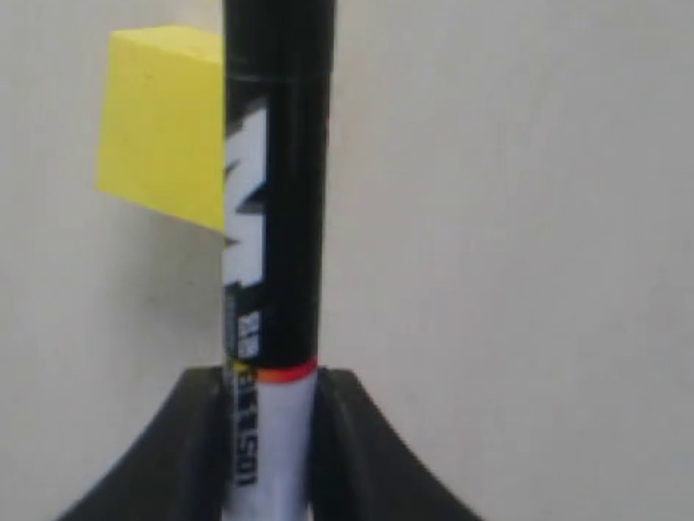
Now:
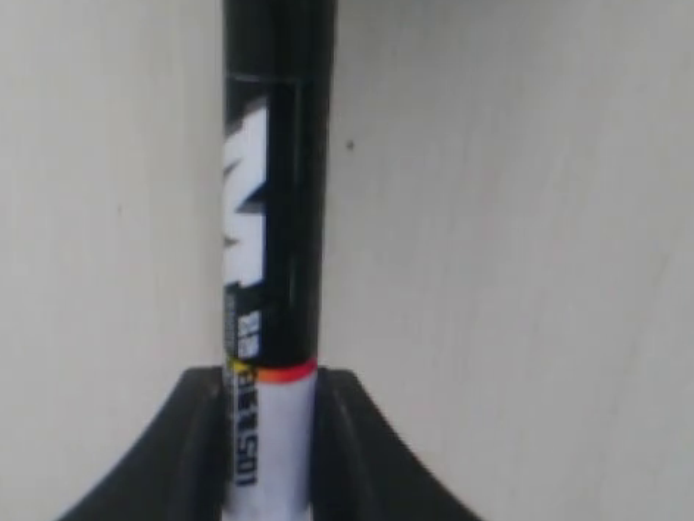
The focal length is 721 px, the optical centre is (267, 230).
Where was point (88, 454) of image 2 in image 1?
[79, 386]
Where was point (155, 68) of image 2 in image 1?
[131, 247]
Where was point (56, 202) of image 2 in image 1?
[86, 284]
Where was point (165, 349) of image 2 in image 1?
[117, 350]
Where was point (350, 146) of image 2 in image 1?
[195, 290]
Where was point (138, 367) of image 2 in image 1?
[106, 354]
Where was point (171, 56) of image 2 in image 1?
[137, 245]
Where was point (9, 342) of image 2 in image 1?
[56, 333]
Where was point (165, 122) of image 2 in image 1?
[131, 266]
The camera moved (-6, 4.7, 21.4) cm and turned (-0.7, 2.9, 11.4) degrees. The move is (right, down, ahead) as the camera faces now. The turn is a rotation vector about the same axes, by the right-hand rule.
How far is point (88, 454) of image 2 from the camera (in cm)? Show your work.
In image 1: (79, 386)
Lens distortion: small
With the camera's turn undone = (79, 386) rotated by (0.7, -2.9, -11.4) degrees = (75, 417)
Parallax in y = 417 − 454 = -37 px
Pixels from centre = 417 − 230 = 187 px
Depth = (focal length × move down − pixels from centre × move ahead) ÷ parallax = (721 × 4.7 − 187 × 21.4) ÷ (-37) = (3388.7 − 4001.8) ÷ (-37) = -613.1 ÷ (-37) = 16.6 cm
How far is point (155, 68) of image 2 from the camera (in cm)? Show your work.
In image 1: (131, 247)
Lens distortion: small
With the camera's turn undone = (131, 247) rotated by (0.7, -2.9, -11.4) degrees = (98, 269)
Parallax in y = 269 − 68 = 201 px
Pixels from centre = 269 − 230 = 39 px
Depth = (focal length × move down − pixels from centre × move ahead) ÷ parallax = (721 × 4.7 − 39 × 21.4) ÷ 201 = (3388.7 − 834.6) ÷ 201 = 2554.1 ÷ 201 = 12.7 cm
